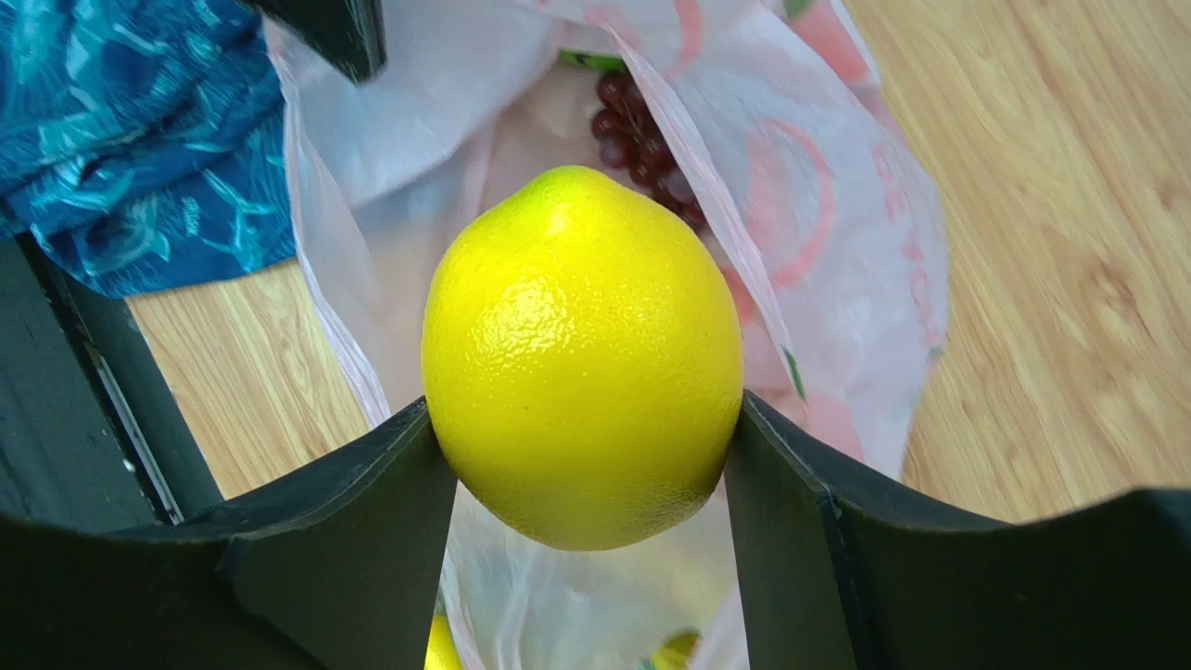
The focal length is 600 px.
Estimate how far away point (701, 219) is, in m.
0.349
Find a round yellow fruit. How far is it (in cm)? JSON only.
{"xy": [584, 361], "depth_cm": 10.3}
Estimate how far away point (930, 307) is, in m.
0.265
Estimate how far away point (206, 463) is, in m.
0.362
